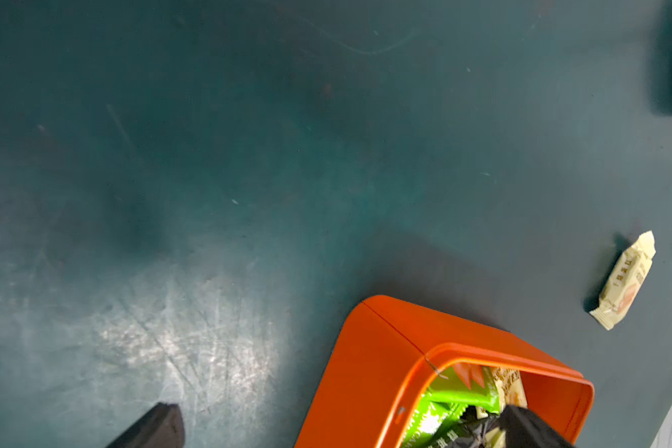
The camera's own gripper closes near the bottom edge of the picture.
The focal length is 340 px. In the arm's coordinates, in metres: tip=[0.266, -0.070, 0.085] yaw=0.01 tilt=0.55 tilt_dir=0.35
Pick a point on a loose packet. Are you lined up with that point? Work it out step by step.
Loose packet: pixel (625, 279)
Spot straight below the gripper: (263, 311)
Error right in the image ≈ 0.334 m
Error up in the image ≈ -0.052 m (measured in the arm's xy plane; from this camera angle, the point appears above the landing spot)
Image right, in the arm's axes = (cos(yaw), sin(yaw)) = (cos(0.01), sin(0.01)) = (1.000, 0.010)
Image up, in the arm's axes = (-sin(yaw), cos(yaw)) = (-0.010, 1.000)
Move = error right · image right + error up · image up = 0.334 · (1.000, 0.010) + (-0.052) · (-0.010, 1.000) = (0.335, -0.049) m
Target = tip + move = (0.266, -0.070) + (0.335, -0.049) = (0.601, -0.119) m
Distance to move = √(0.335² + (-0.049)²) = 0.339 m
Lined up (within 0.02 m)? 0.339 ≥ 0.02, so no
